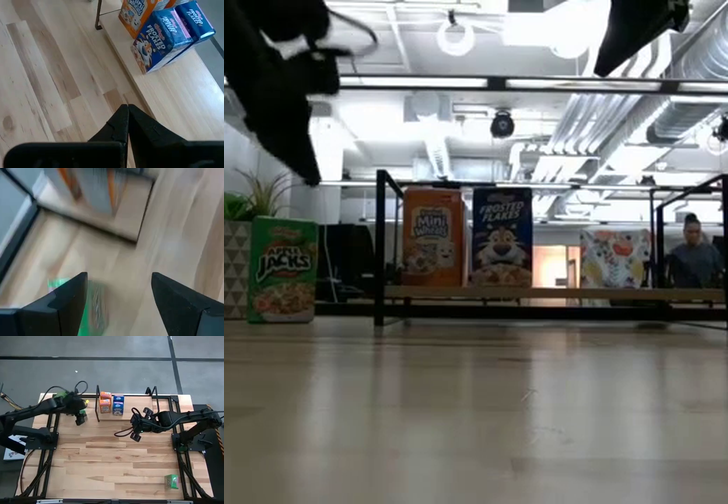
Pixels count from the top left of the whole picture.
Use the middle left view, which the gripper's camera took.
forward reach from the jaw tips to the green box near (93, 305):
11.9 centimetres
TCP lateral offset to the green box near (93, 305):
Left 3.6 centimetres
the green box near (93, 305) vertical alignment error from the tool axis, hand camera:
Down 11.9 centimetres
